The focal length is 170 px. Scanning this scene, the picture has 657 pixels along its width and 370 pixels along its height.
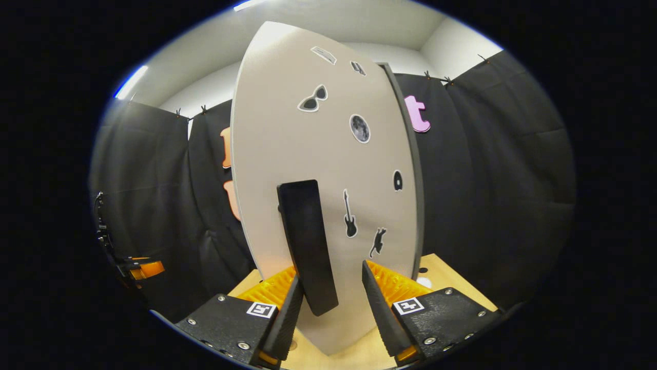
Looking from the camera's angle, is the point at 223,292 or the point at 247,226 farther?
the point at 223,292

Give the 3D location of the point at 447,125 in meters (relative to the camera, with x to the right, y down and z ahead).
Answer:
(0.742, -0.449, 0.772)

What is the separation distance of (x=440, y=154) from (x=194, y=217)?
59.03 inches

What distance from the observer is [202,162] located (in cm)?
88.4

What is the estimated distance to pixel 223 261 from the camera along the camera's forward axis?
759mm

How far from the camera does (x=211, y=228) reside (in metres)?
0.804

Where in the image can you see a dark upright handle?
[308,247]

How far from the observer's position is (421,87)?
2.585 ft

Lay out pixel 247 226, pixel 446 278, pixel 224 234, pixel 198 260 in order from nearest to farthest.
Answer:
pixel 247 226 → pixel 446 278 → pixel 198 260 → pixel 224 234

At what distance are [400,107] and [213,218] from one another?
3.771 feet

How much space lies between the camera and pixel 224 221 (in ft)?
3.004

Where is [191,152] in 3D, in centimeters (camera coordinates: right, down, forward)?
(-100.4, -29.9, 85.8)

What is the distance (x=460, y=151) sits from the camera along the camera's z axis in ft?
2.506

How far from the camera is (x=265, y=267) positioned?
0.119 meters

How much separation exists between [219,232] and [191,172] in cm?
49.1

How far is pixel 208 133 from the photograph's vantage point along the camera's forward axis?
89.9 cm

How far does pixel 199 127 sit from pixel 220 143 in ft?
1.114

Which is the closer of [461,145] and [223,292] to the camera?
[223,292]
